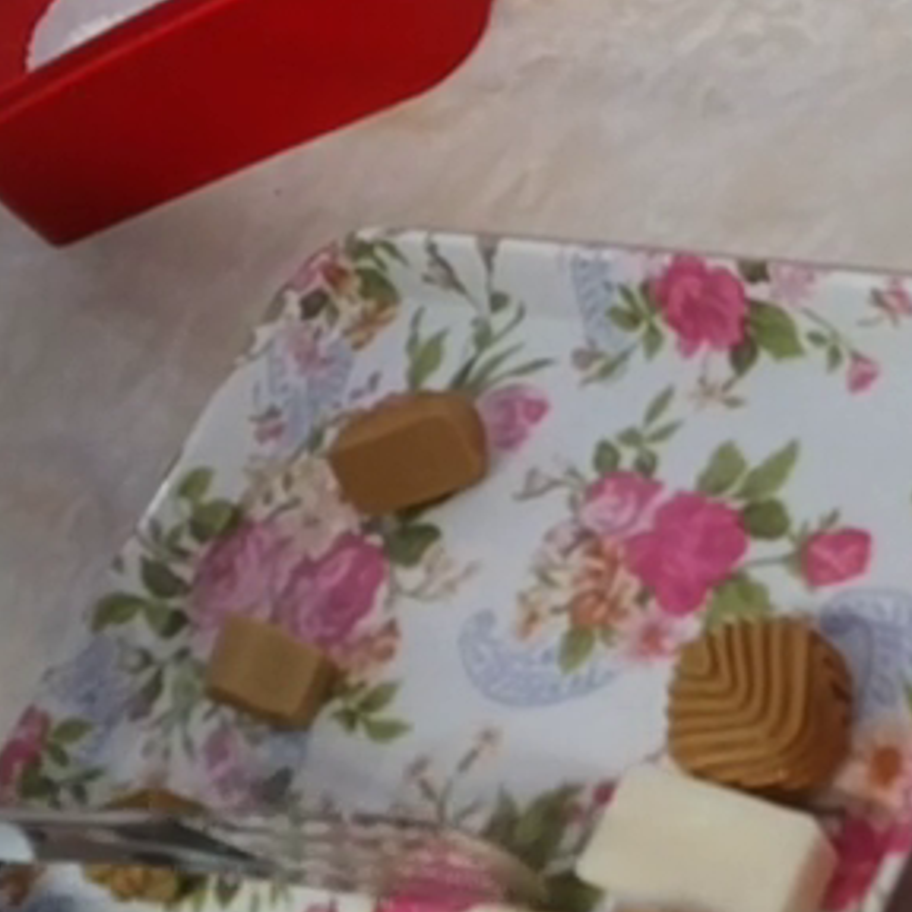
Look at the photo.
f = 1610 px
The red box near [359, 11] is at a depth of 41.9 cm.
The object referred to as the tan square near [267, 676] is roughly 2.4 cm long.
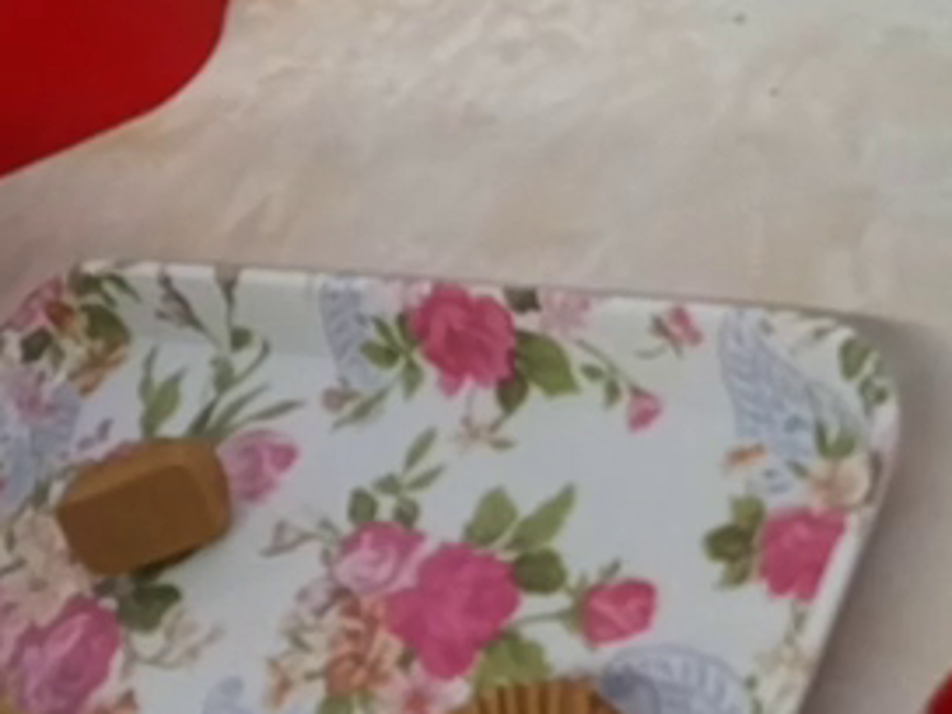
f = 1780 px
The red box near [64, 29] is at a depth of 41.9 cm.
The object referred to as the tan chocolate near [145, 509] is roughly 3.3 cm long.
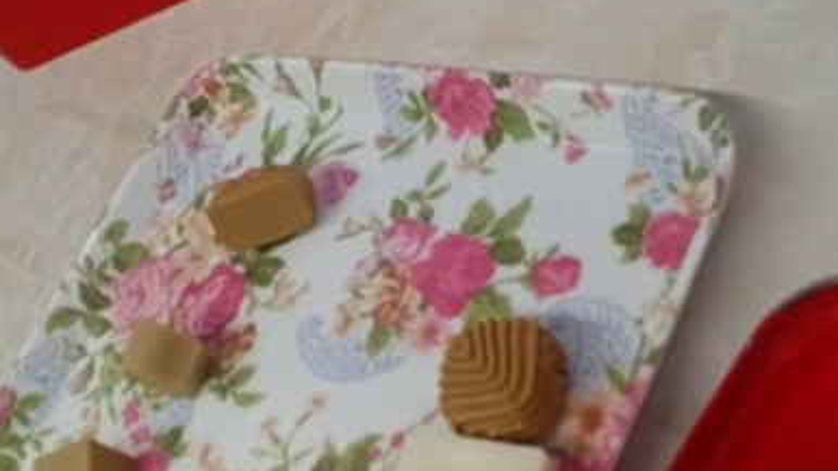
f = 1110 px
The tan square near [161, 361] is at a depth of 30.4 cm.
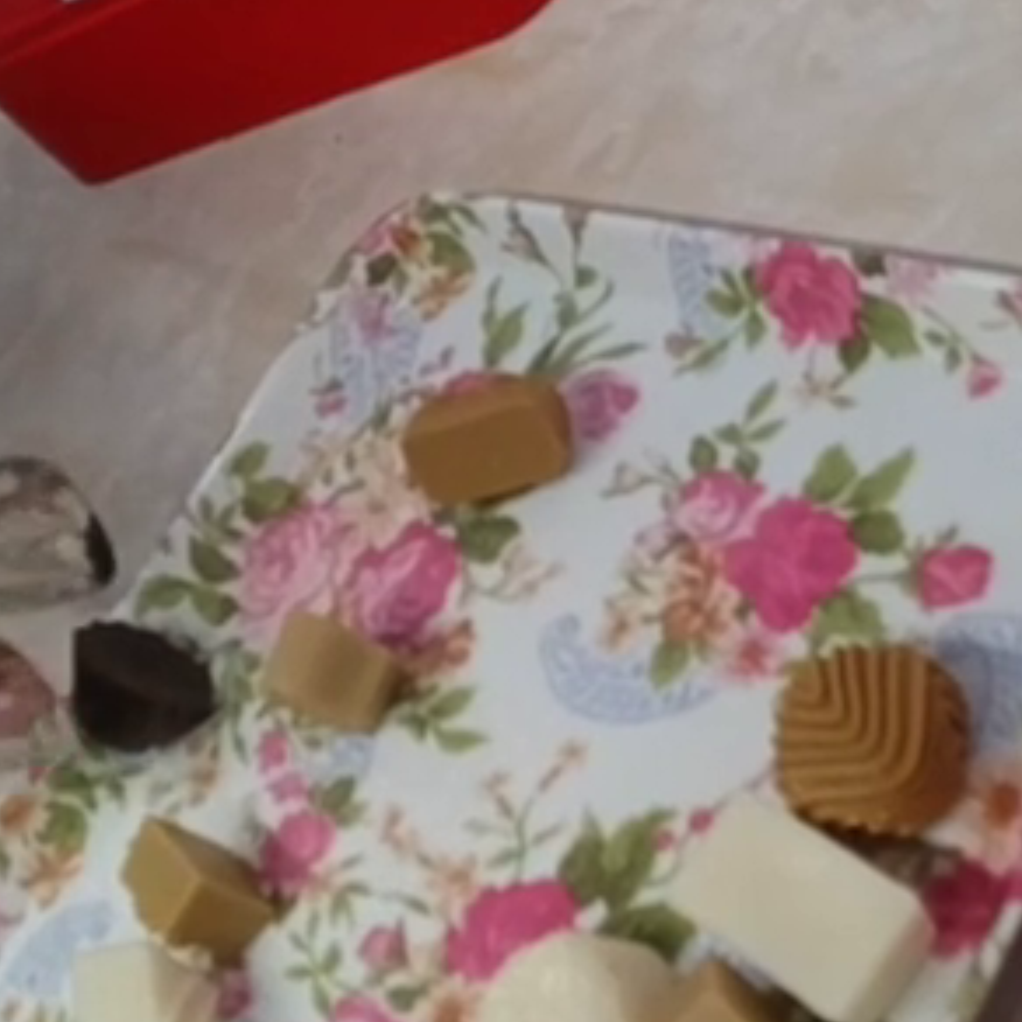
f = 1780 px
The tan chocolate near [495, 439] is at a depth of 33.7 cm.
